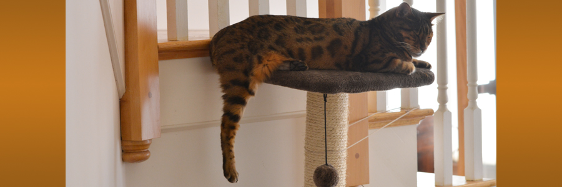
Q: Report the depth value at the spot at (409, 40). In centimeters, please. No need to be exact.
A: ~126 cm.
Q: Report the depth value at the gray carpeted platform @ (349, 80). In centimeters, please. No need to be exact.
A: ~109 cm.
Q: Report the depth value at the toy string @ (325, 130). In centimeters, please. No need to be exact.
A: ~133 cm.
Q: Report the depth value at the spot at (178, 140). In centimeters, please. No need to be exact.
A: ~139 cm.
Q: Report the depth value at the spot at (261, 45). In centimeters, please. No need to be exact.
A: ~123 cm.
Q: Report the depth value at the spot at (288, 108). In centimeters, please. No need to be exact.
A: ~150 cm.
